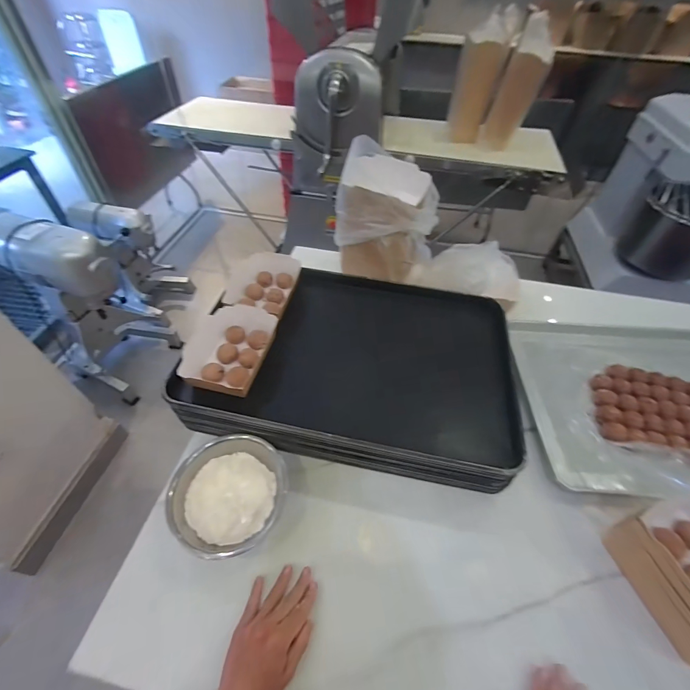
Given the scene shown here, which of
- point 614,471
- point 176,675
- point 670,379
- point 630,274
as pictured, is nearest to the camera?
point 176,675

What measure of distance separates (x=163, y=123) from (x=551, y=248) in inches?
97.09

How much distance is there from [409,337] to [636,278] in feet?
5.615

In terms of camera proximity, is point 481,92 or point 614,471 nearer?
point 614,471

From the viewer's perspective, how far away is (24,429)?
47.77 inches

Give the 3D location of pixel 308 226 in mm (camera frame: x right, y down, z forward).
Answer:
(-191, -615, 1788)

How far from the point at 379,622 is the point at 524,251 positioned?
8.539 feet

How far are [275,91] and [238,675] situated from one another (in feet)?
8.999

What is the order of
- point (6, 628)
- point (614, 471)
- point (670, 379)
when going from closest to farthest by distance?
point (614, 471) → point (670, 379) → point (6, 628)

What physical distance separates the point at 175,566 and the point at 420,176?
0.878m

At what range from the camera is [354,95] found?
135.9 cm

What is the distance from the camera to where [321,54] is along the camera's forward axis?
1329mm

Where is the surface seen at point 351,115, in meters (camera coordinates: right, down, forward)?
(0.027, -0.934, 1.396)

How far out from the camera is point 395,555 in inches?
21.86

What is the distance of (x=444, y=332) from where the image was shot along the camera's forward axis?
0.569 metres

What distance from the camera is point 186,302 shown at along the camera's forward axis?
2084 mm

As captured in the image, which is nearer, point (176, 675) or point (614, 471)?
point (176, 675)

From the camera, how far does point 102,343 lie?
5.553ft

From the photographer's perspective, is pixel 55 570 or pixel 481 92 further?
pixel 481 92

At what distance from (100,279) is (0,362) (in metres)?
0.495

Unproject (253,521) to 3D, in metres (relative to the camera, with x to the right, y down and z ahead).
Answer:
(-0.149, 0.285, 0.558)

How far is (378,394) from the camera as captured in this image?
1.973 ft

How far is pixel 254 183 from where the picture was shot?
2181 mm
